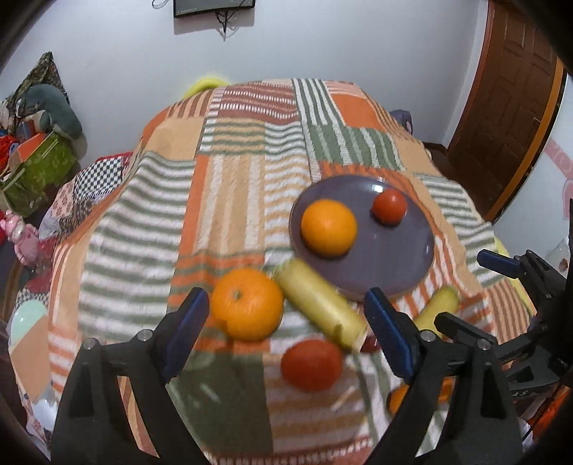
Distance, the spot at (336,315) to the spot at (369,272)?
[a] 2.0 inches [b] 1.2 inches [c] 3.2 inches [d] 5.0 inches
[c] 3.2 inches
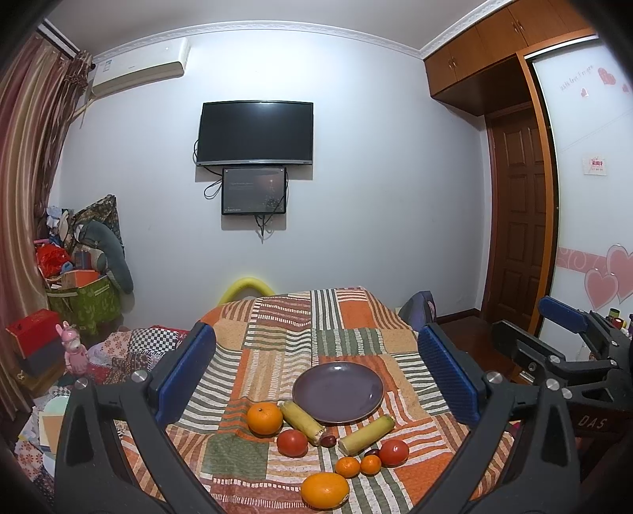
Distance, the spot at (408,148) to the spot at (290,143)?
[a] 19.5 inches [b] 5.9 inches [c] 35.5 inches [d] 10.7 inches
[c] 35.5 inches
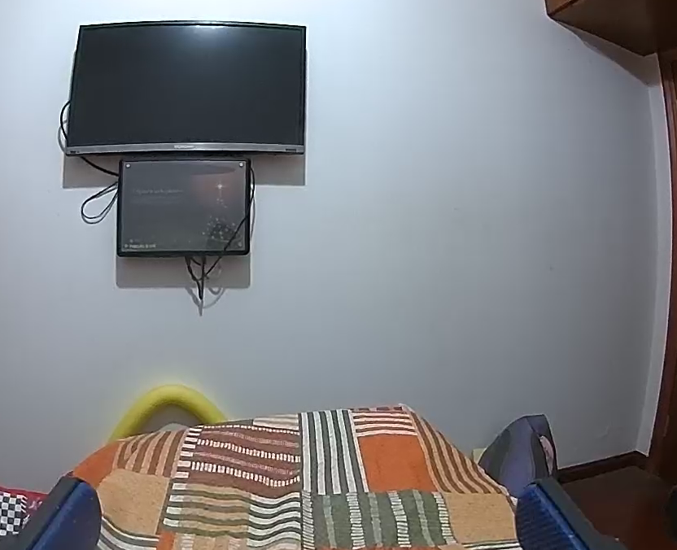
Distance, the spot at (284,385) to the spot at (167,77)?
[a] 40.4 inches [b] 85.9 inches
[a] 40.4 inches
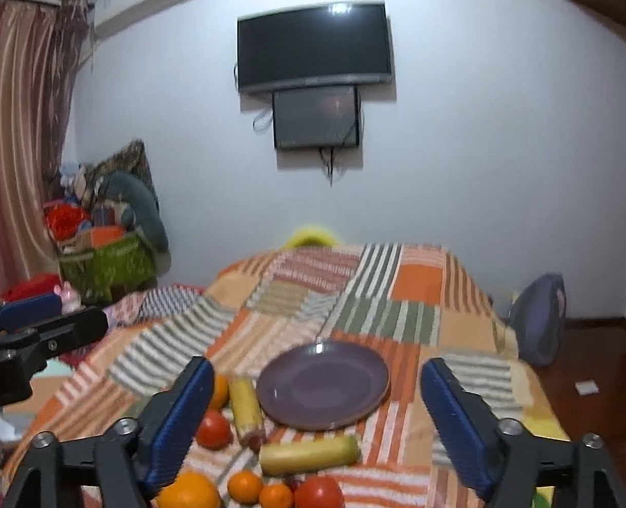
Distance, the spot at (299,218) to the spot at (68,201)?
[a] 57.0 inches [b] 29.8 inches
[a] 57.0 inches
